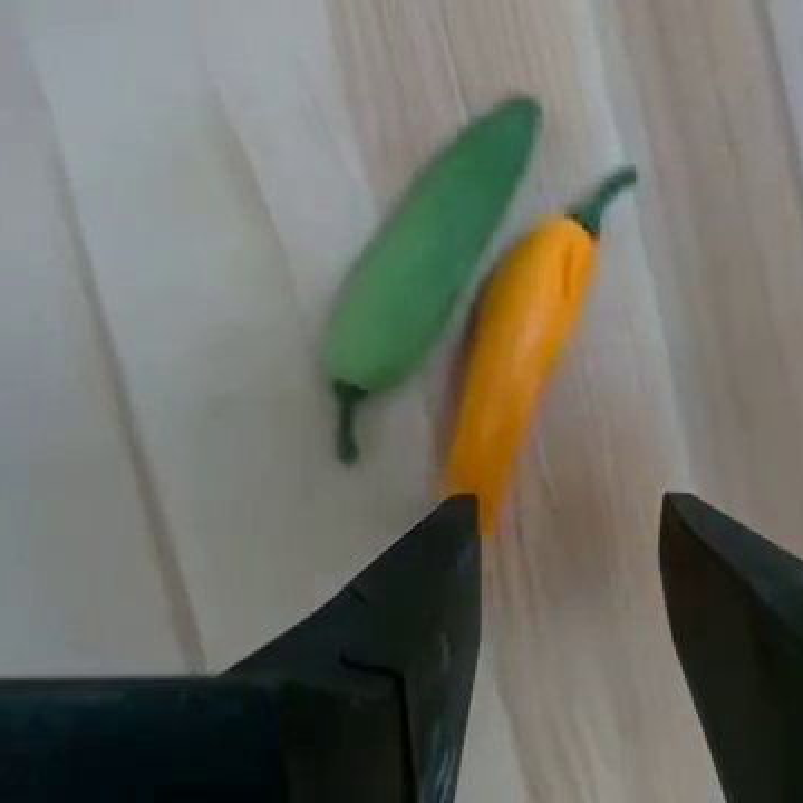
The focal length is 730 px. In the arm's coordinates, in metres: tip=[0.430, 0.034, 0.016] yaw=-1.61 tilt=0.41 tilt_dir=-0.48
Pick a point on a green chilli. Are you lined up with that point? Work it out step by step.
Green chilli: at (433, 246)
Where the gripper would land: (546, 515)
Error right in the picture ≈ -0.021 m
Error up in the picture ≈ 0.042 m
Picture right, in the arm's axes = (cos(yaw), sin(yaw)) = (cos(-1.61), sin(-1.61)) = (-0.039, -0.999)
Picture up, in the arm's axes = (-sin(yaw), cos(yaw)) = (0.999, -0.039)
Move = error right × picture right + error up × picture up = -0.021 × (-0.039, -0.999) + 0.042 × (0.999, -0.039) = (0.043, 0.019) m
New position = tip + move = (0.430, 0.034) + (0.043, 0.019) = (0.473, 0.053) m
Length of the move = √(0.043² + 0.019²) = 0.047 m
Lined up (within 0.02 m)? 0.047 ≥ 0.02, so no
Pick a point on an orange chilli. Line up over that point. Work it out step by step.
Orange chilli: at (516, 366)
Where the gripper would land: (546, 515)
Error right in the picture ≈ -0.008 m
Error up in the picture ≈ 0.024 m
Picture right, in the arm's axes = (cos(yaw), sin(yaw)) = (cos(-1.61), sin(-1.61)) = (-0.039, -0.999)
Picture up, in the arm's axes = (-sin(yaw), cos(yaw)) = (0.999, -0.039)
Move = error right × picture right + error up × picture up = -0.008 × (-0.039, -0.999) + 0.024 × (0.999, -0.039) = (0.024, 0.007) m
New position = tip + move = (0.430, 0.034) + (0.024, 0.007) = (0.454, 0.041) m
Length of the move = √(0.024² + 0.007²) = 0.025 m
Lined up already (within 0.02 m)? 0.025 ≥ 0.02, so no
